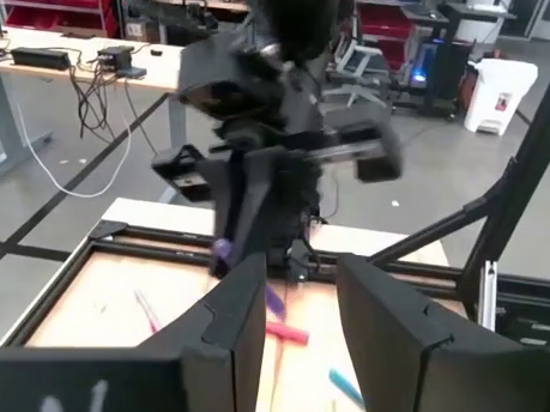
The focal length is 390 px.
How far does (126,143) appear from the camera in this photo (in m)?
2.997

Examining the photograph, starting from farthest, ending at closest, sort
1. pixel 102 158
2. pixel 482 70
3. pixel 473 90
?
pixel 473 90 → pixel 482 70 → pixel 102 158

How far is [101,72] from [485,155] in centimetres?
298.0

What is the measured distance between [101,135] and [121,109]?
0.511 metres

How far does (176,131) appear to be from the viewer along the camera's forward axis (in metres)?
2.380

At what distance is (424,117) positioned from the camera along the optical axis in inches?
152.00

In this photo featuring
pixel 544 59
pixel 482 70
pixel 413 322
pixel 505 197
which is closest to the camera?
pixel 413 322

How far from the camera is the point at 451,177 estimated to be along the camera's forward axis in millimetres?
2911

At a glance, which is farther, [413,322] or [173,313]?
[173,313]

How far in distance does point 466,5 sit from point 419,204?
2.151 meters

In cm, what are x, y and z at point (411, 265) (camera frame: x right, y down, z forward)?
(27.4, 11.9, 78.3)

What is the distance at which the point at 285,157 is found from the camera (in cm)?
24.1

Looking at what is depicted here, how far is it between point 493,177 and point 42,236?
10.105ft

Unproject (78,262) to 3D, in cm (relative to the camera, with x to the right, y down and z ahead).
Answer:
(-37.4, 10.8, 73.0)

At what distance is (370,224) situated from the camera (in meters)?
2.355

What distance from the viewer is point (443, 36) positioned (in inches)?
139.29

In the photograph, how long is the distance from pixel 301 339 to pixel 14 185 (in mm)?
2518

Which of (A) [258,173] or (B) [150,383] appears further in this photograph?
(A) [258,173]

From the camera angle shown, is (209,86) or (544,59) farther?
(544,59)

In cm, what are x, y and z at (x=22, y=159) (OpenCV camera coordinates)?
(-176.3, -32.2, 265.7)

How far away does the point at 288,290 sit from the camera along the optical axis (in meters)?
0.727

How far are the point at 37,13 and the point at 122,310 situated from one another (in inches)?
179.11

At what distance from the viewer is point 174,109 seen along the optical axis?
7.509 ft
